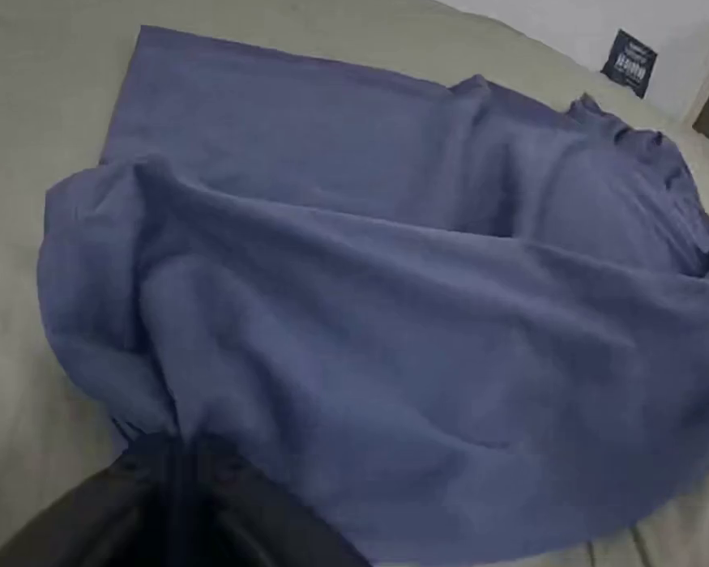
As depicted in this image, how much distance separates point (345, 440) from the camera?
0.496 feet

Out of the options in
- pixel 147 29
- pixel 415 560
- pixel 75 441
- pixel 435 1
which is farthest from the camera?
pixel 435 1

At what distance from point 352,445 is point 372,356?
0.037 metres

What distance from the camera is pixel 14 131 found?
0.174 m

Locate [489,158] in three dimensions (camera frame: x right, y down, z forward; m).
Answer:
(0.092, -0.078, 0.293)

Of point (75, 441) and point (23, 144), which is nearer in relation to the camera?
point (75, 441)

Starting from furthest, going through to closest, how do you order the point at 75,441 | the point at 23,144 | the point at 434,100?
the point at 434,100 → the point at 23,144 → the point at 75,441

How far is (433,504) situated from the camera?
0.157m

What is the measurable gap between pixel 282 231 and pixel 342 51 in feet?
0.915

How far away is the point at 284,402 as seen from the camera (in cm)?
14.5

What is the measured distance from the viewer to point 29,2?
0.922ft

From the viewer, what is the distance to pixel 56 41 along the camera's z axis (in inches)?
9.61

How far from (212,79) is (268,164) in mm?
84

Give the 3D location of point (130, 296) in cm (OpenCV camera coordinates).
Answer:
(-7.4, 0.5, 14.1)

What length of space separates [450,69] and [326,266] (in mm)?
367

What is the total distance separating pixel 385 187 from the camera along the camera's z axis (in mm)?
248

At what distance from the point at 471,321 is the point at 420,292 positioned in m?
0.030

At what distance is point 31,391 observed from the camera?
112 mm

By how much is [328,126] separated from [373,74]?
0.097 m

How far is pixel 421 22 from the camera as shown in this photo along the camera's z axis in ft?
1.934

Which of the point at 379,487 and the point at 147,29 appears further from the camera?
the point at 147,29

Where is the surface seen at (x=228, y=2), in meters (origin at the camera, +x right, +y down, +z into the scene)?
(-0.109, -0.285, 0.397)

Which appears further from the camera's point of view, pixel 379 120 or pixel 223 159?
pixel 379 120
